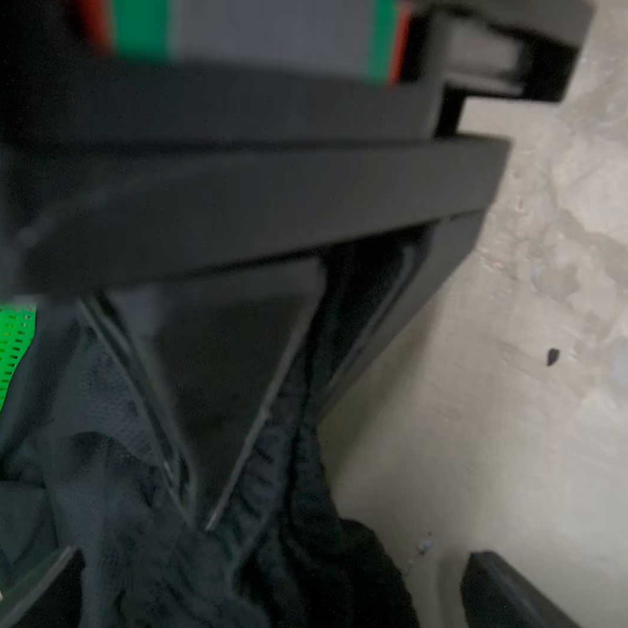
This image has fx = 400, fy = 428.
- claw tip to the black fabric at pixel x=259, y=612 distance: 1.8 cm
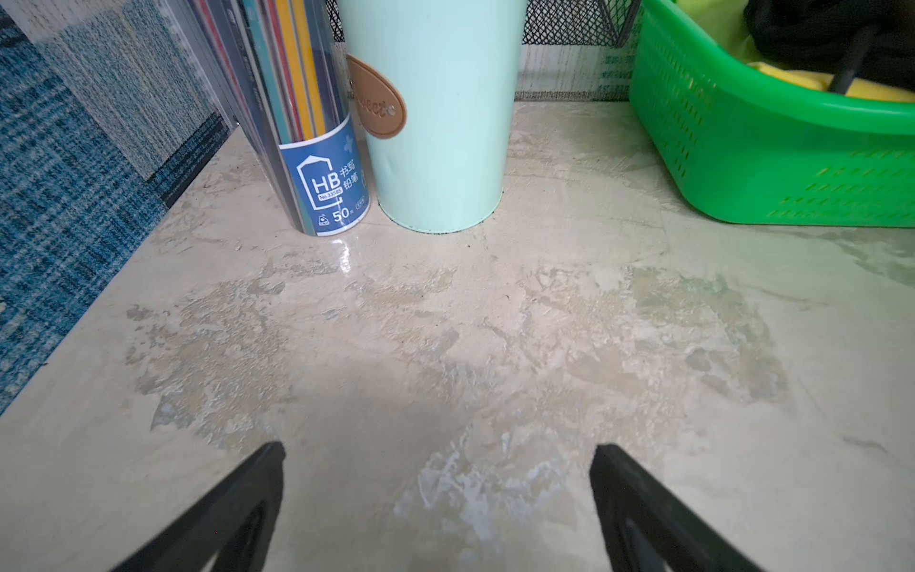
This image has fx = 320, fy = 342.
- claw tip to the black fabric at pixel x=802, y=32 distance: 27.8 cm
